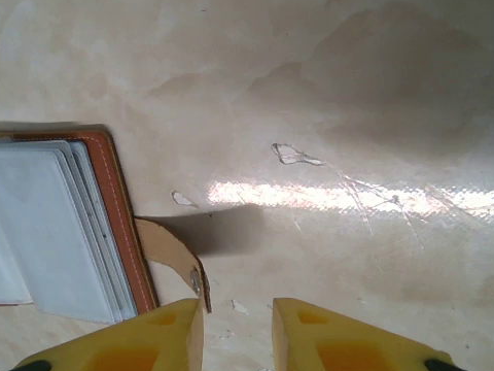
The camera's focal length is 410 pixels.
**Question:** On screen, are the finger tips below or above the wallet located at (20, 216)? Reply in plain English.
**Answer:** The finger tips appear below the wallet located at (20, 216) in the picture.

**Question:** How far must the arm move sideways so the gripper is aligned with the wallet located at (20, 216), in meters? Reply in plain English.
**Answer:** The lateral move that lines the hand up with the wallet located at (20, 216) is 0.10 m to the left.

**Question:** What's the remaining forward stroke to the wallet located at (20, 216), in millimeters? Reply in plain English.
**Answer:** Only counting the approach direction, the wallet located at (20, 216) is forward of the fingertip plane by 95 mm.

